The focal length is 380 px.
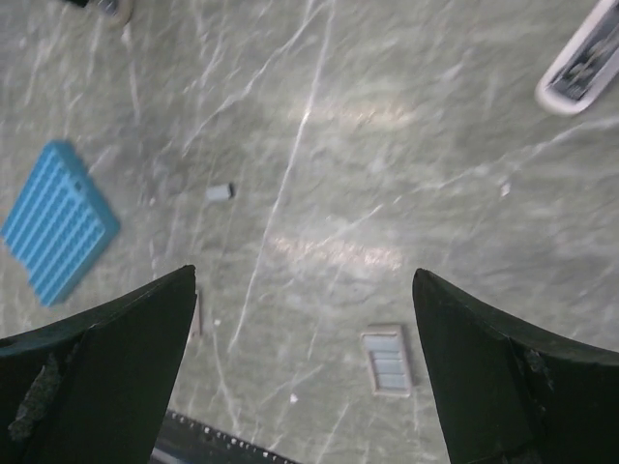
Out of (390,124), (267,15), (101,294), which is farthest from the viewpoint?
(101,294)

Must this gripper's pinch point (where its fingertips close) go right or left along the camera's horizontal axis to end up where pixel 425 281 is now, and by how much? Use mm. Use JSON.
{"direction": "right", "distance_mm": 43}

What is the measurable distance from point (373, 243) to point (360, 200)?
0.113ft

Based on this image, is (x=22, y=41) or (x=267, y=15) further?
(x=22, y=41)

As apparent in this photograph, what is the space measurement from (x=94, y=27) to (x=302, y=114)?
0.258m

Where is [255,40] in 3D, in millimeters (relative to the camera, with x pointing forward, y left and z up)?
(304, 49, 153)

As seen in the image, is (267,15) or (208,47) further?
(208,47)

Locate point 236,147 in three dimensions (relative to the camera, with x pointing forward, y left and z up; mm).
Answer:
(333, 70, 72)

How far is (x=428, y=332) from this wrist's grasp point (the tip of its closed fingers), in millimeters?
51

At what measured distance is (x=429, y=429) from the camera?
1.000ft

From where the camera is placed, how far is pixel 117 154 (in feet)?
1.326

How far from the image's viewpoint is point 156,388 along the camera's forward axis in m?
0.113

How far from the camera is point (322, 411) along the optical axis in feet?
1.149

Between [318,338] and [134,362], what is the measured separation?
24.8 centimetres

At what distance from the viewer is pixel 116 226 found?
0.424m

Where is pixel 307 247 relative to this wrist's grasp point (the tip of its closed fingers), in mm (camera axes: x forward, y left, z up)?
(172, 3, 3)

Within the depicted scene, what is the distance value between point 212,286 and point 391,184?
0.209m

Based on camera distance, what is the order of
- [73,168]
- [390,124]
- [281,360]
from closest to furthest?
[390,124] → [281,360] → [73,168]

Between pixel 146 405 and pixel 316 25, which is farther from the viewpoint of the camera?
pixel 316 25

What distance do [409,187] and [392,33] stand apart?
0.105 m

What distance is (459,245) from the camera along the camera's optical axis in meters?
0.265

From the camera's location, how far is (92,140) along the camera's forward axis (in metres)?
0.419

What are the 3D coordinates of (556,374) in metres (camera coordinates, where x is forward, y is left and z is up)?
(0.059, -0.038, -0.023)

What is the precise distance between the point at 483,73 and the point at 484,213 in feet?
0.291

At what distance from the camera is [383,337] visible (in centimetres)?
30.4

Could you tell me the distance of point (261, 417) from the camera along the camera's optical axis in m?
0.388

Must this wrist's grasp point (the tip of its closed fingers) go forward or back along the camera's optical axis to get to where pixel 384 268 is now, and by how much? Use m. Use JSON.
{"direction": "forward", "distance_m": 0.145}
